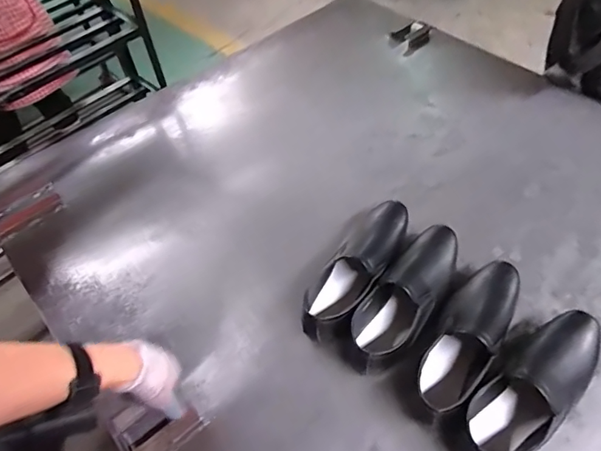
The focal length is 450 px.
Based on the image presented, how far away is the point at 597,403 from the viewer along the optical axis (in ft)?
2.149

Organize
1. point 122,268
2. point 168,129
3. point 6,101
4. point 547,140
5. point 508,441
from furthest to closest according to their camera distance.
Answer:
point 6,101
point 168,129
point 547,140
point 122,268
point 508,441

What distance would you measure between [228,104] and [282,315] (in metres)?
0.567

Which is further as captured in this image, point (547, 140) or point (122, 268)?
point (547, 140)

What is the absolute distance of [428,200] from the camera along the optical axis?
35.58 inches

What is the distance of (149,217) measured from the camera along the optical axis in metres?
0.914

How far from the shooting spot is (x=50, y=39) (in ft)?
4.362

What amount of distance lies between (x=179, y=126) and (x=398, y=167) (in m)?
0.514

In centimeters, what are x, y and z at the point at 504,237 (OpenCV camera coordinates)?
(33.6, 2.1, 74.7)

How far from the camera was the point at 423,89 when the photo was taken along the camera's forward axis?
1.179 meters

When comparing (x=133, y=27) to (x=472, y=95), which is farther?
(x=133, y=27)

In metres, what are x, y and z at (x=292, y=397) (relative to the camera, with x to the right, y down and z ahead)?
(-0.012, 0.260, 0.685)

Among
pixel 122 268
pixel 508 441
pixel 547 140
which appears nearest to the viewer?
pixel 508 441

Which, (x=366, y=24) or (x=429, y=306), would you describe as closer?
(x=429, y=306)

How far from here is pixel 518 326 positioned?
73.0cm

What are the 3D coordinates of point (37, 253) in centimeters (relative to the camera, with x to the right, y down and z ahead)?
(-51.7, 5.4, 89.3)

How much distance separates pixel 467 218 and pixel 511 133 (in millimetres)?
233

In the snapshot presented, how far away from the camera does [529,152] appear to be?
0.913m

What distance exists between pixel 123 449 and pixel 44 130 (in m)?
1.215

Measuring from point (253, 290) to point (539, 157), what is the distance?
0.621 metres

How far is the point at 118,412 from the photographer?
65.8cm

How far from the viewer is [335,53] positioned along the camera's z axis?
3.978ft

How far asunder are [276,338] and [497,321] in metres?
0.342
